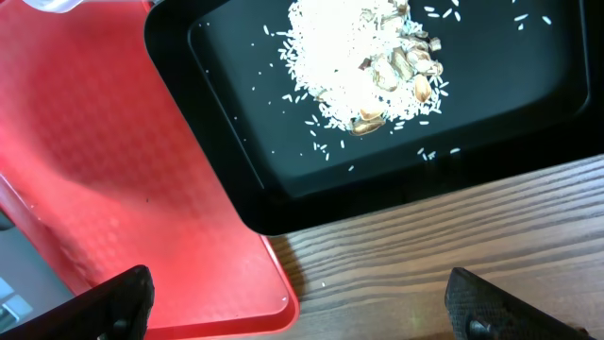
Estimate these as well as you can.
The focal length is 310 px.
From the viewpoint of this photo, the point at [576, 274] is 254 millimetres away.
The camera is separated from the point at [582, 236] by 240 millimetres.
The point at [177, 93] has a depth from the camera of 222 millimetres.
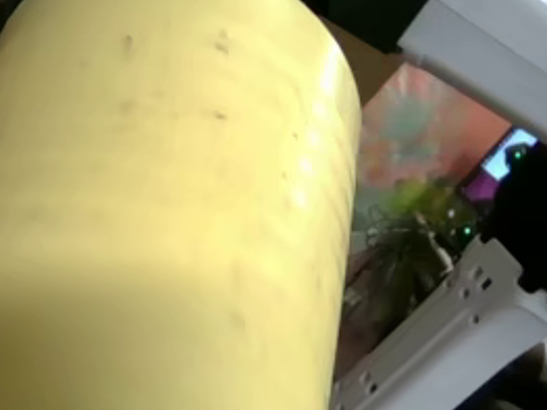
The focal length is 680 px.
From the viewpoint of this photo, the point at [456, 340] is 429 millimetres away.
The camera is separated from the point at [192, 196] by 75 millimetres.
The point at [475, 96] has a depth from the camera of 321 millimetres.
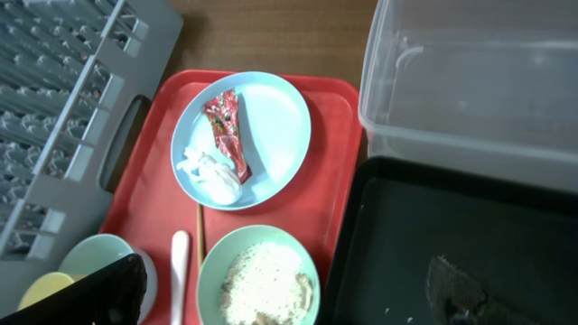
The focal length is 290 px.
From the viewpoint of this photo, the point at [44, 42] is 498 millimetres away.
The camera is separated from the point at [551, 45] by 307 millimetres.
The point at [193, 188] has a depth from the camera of 366 millimetres.
